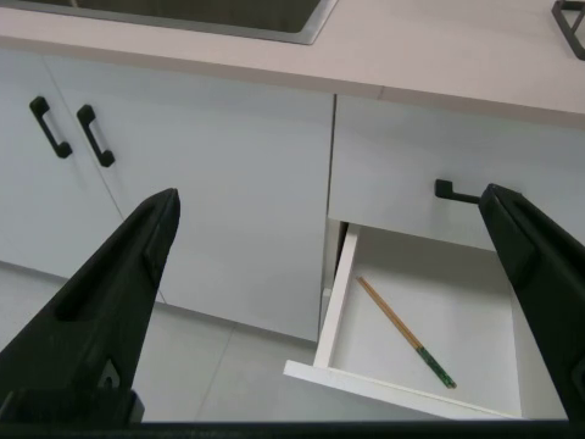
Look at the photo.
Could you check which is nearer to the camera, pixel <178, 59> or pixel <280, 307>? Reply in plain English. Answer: Comparing pixel <178, 59> and pixel <280, 307>, the smaller distance from the camera belongs to pixel <178, 59>.
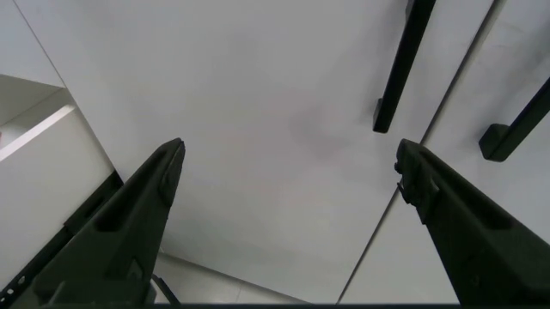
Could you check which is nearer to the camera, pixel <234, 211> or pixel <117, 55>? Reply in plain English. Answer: Comparing pixel <234, 211> and pixel <117, 55>, the smaller distance from the camera belongs to pixel <117, 55>.
